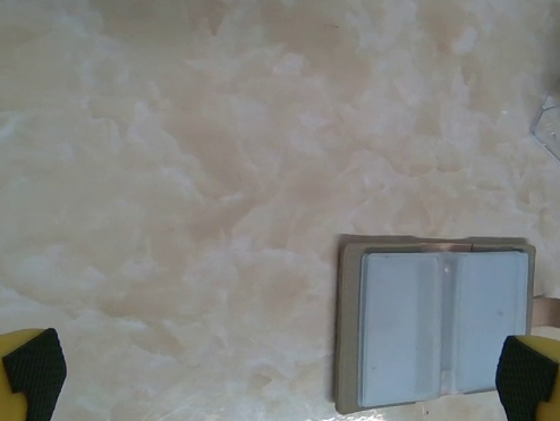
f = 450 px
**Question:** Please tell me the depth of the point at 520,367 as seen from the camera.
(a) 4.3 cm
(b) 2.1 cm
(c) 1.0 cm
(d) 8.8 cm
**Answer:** (d) 8.8 cm

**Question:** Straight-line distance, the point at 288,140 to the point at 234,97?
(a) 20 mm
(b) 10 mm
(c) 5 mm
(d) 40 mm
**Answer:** (d) 40 mm

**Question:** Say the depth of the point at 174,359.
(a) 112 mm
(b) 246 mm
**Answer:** (b) 246 mm

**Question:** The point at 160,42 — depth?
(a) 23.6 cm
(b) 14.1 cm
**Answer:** (a) 23.6 cm

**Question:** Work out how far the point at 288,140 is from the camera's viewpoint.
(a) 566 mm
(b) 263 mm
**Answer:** (b) 263 mm

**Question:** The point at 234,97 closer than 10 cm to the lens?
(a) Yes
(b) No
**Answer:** (b) No

